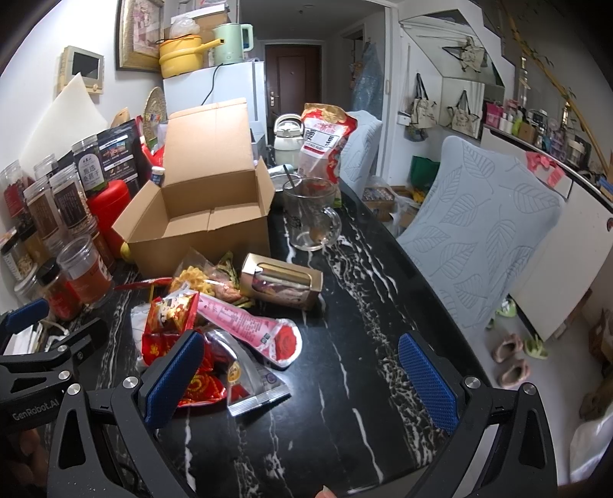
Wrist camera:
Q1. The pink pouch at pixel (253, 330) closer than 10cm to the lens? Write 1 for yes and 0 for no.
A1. 0

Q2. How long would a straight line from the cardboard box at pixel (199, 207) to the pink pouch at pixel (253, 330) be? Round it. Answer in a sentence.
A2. Going straight from the cardboard box at pixel (199, 207) to the pink pouch at pixel (253, 330) covers 39cm.

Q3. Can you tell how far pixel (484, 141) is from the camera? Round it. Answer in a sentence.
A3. Along the camera's viewing axis, pixel (484, 141) is 111cm out.

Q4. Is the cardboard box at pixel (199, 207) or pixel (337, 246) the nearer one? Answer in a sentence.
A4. Between pixel (337, 246) and the cardboard box at pixel (199, 207), the nearer to the camera turns out to be pixel (337, 246).

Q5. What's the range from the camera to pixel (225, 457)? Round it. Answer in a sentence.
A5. Pixel (225, 457) lies at roughly 17cm from the camera.

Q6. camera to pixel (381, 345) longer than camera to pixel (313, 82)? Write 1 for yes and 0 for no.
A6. 0

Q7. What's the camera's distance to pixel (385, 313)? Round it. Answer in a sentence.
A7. Pixel (385, 313) lies at roughly 31cm from the camera.

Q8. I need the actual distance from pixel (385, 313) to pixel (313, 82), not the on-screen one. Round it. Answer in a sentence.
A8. The real-world distance between pixel (385, 313) and pixel (313, 82) is approximately 404cm.

